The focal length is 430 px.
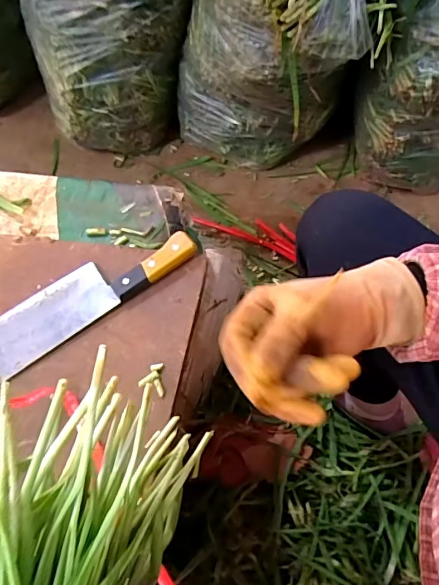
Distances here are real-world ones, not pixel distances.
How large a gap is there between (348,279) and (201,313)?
0.391 meters

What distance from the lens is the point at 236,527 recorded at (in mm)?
618

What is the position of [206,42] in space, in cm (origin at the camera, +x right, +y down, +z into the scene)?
(-1.5, -45.5, 78.6)

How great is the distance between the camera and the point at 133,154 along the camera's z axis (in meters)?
1.094

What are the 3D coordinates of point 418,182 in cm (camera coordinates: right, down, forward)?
(43.4, -24.1, 85.9)

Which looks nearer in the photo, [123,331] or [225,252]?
[123,331]

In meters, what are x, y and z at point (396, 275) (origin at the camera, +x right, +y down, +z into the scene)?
(0.137, -0.014, 0.309)

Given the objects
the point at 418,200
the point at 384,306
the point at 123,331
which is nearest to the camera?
the point at 384,306

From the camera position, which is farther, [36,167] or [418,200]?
[36,167]

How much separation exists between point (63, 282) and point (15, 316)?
0.191ft

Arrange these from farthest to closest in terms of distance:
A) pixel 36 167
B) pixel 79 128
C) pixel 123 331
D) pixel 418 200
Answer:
pixel 36 167 > pixel 79 128 > pixel 418 200 > pixel 123 331

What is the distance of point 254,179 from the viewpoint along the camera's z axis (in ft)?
3.335

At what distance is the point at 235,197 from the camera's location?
3.295ft

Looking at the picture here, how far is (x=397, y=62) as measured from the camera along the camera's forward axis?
0.691m

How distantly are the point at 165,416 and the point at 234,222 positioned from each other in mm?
610

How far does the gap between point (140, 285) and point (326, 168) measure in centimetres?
67.0

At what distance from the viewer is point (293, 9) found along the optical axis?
608 millimetres

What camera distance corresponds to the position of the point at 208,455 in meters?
0.650

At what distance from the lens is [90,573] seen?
27.1cm

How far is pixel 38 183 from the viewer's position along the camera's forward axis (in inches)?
23.70

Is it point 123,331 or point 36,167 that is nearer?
point 123,331

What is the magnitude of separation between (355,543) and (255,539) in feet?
0.500

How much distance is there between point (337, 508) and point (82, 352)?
431 millimetres
